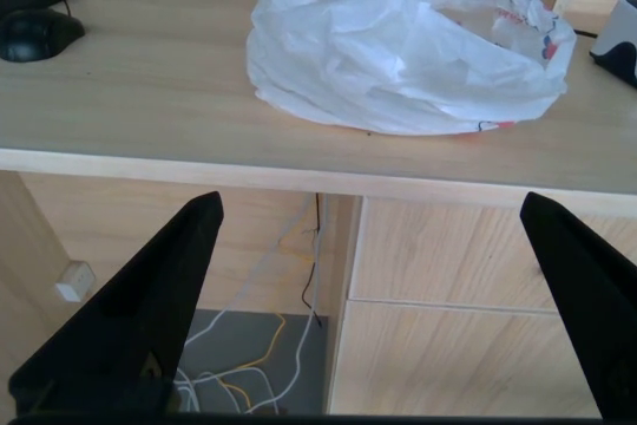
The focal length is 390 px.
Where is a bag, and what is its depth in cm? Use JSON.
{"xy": [406, 59], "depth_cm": 22.7}
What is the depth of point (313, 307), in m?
1.141
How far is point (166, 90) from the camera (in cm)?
34.2
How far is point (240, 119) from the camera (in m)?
0.313
